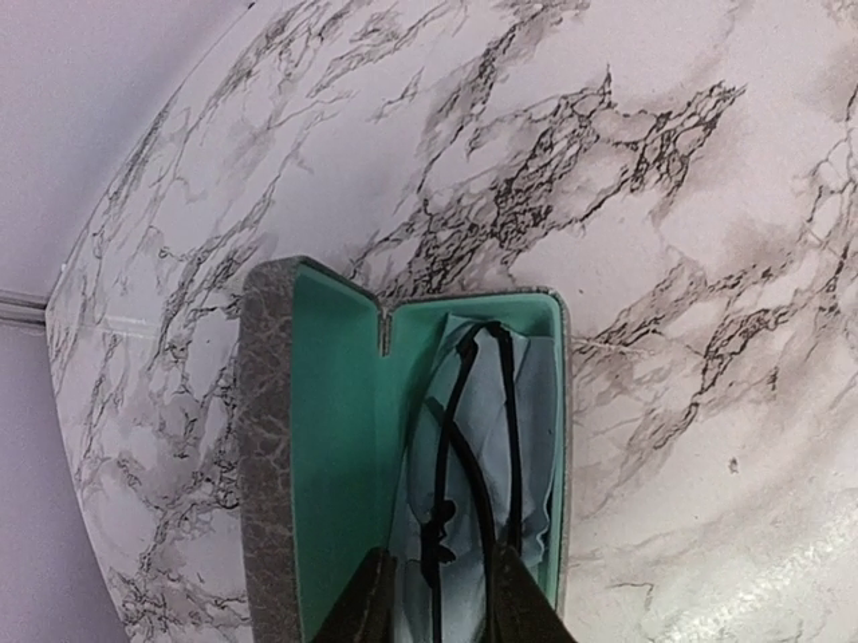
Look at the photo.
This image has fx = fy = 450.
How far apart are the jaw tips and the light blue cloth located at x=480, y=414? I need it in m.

0.065 m.

